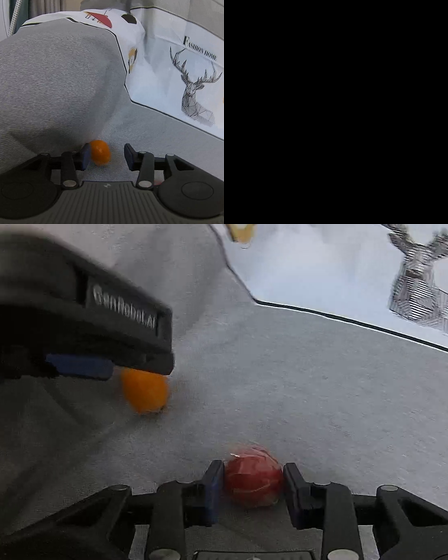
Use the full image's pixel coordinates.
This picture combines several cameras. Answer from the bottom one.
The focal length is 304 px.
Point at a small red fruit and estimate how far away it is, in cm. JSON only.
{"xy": [253, 477], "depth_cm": 13.1}
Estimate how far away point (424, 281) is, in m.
0.27
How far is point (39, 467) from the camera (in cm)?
18.5
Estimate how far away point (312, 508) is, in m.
0.09
